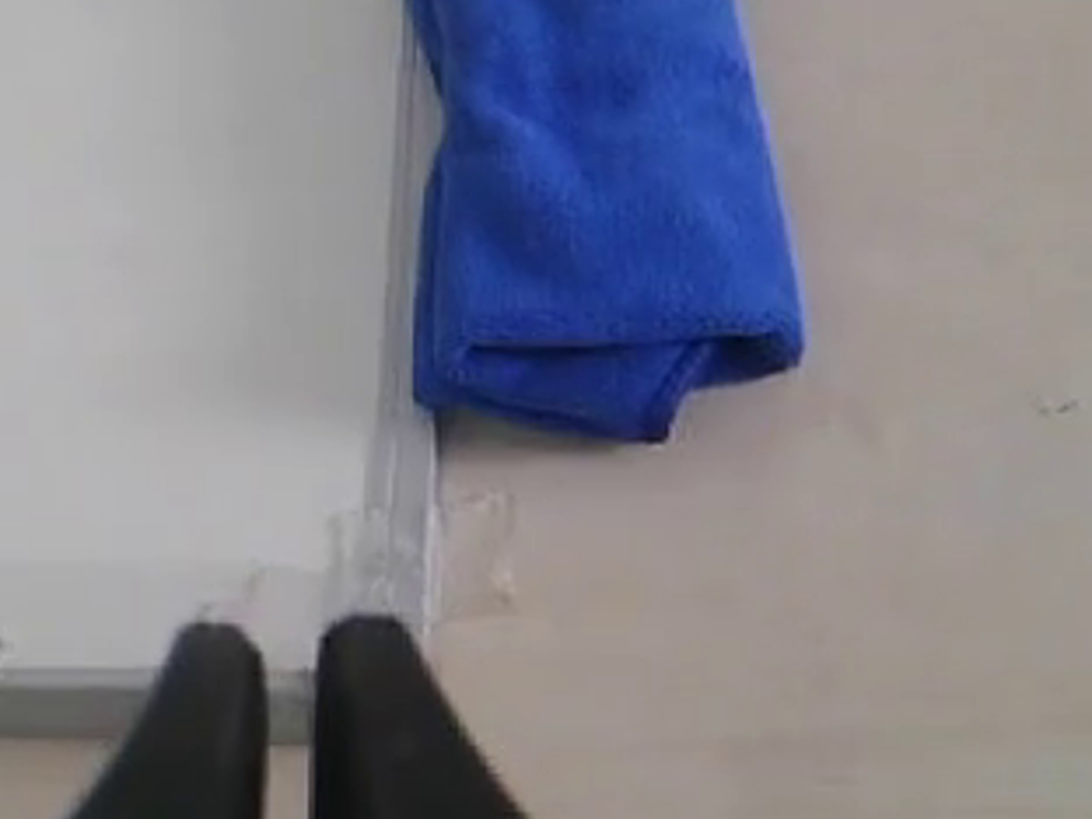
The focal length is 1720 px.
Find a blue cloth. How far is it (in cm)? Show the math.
Position in the image: (596, 120)
Edge pixels: (439, 134), (768, 122)
Span in pixels = √((768 - 439)² + (134 - 122)²) = 329 px
Real span ≈ 7.9 cm
Depth = focal length · real span / span in pixels = 1720 · 7.9 / 329 = 41.3 cm
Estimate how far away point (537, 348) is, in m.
0.393
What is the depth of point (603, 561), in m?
0.392
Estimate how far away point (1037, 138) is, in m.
0.416
